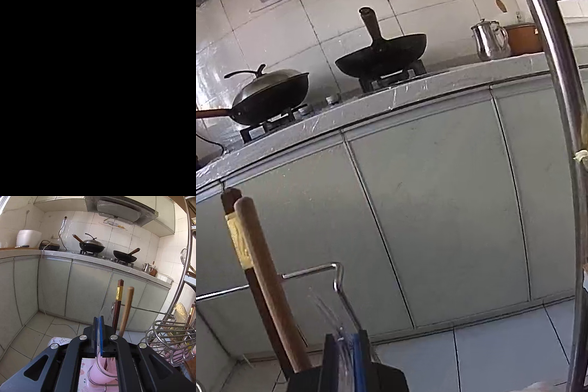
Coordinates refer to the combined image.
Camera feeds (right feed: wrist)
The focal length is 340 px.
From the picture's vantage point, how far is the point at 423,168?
87.0cm

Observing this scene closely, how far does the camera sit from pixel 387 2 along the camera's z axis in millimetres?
1231

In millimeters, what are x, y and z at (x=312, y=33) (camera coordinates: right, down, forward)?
(-309, -705, 1281)

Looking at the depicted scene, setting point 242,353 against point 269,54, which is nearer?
point 242,353

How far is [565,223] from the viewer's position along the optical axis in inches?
35.32

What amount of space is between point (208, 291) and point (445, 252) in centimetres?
83.5

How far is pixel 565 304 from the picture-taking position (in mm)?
994

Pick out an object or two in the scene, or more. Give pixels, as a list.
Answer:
- clear plastic utensil (333, 320)
- chopsticks (262, 270)

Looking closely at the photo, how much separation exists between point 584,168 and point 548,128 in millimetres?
494

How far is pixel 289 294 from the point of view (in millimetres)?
1023

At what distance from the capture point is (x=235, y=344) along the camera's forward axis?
3.691 feet

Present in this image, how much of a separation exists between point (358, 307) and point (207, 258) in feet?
1.78

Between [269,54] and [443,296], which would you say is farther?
[269,54]

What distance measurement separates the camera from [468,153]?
2.790 feet

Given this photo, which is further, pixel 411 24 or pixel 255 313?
pixel 411 24

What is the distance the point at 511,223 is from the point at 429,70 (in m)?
0.73

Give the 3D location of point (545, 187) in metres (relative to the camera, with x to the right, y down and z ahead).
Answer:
(0.426, -0.039, 0.866)

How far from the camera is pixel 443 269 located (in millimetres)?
967
